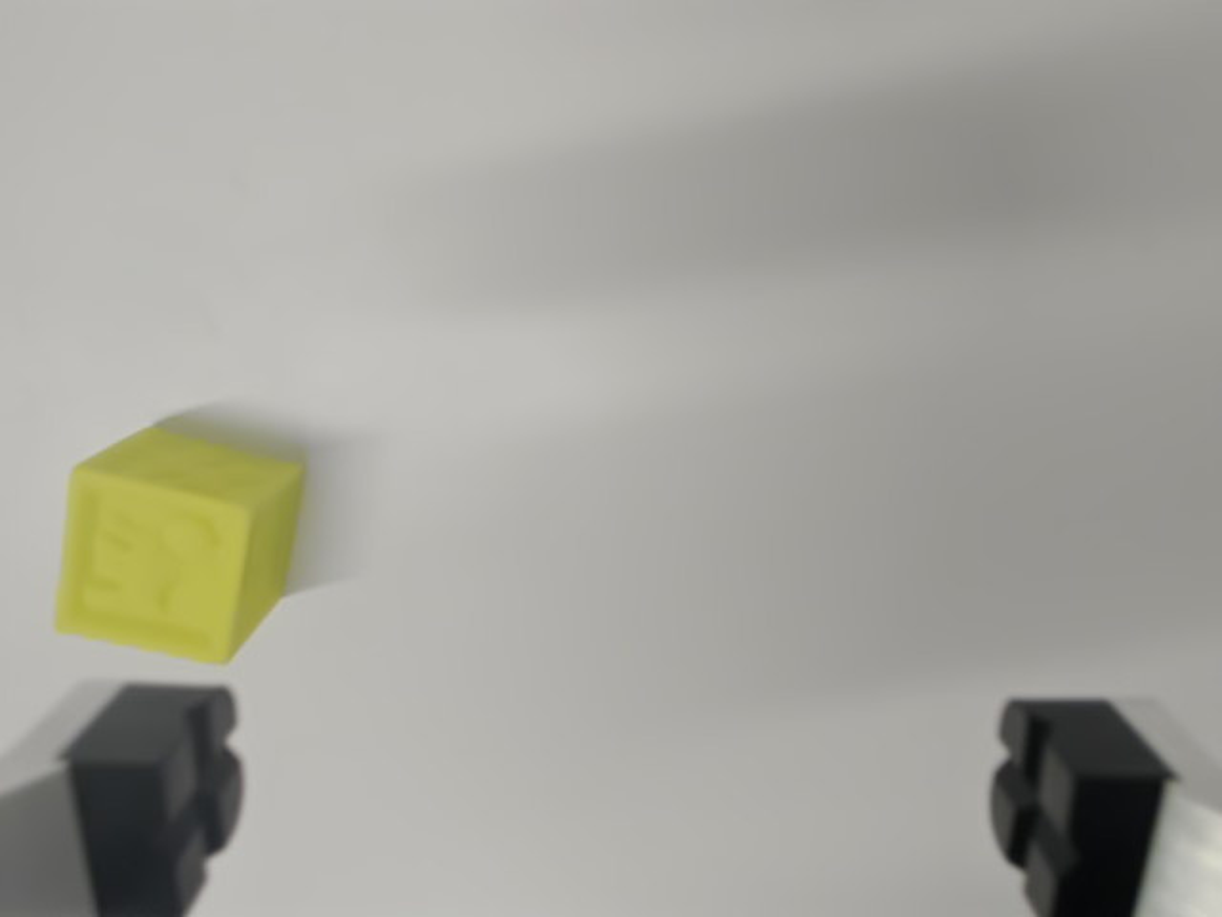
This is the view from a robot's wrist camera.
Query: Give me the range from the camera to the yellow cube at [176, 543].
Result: That's 298 millimetres.
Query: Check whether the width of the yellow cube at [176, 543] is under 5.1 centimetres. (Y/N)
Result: N
